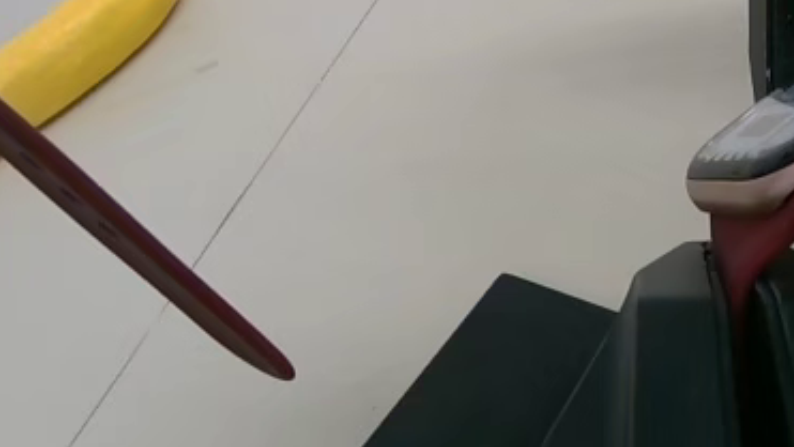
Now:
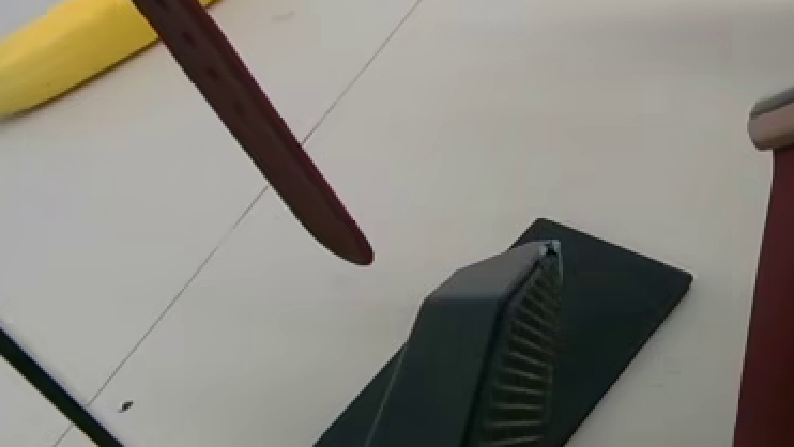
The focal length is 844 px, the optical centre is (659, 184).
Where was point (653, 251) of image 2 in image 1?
[617, 302]
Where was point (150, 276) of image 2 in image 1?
[76, 373]
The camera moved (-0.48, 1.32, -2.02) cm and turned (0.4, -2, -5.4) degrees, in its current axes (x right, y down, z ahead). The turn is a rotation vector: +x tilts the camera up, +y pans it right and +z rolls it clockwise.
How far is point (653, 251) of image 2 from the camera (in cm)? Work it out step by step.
Match in image 1: (617, 302)
Lens distortion: small
With the camera's turn undone = (617, 302) rotated by (-0.4, 2, 5.4) degrees = (635, 305)
Parallax in y = 305 - 251 = 54 px
Pixels from centre = 305 - 184 = 121 px
Depth = (focal length * move down - pixels from centre * move ahead) / parallax = (844 * 1.32 - 121 * (-2.02)) / 54 = (1114.08 - (-244.42)) / 54 = 1358.5 / 54 = 25.2 cm
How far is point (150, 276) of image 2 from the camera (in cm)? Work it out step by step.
Match in image 1: (76, 373)
Lens distortion: too large to triangulate
Depth: about 31.0 cm
